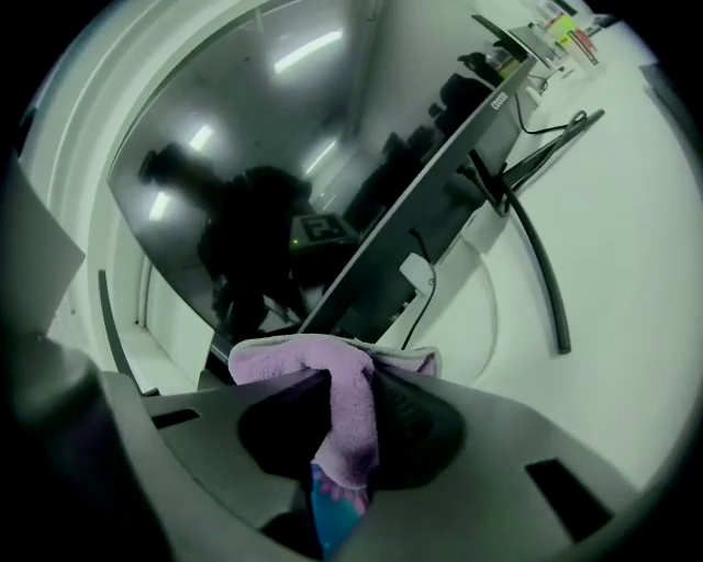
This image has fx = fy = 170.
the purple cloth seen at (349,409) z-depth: 80 millimetres
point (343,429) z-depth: 74 millimetres
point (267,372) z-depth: 95 millimetres
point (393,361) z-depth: 103 millimetres
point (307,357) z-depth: 96 millimetres
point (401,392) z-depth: 71 millimetres
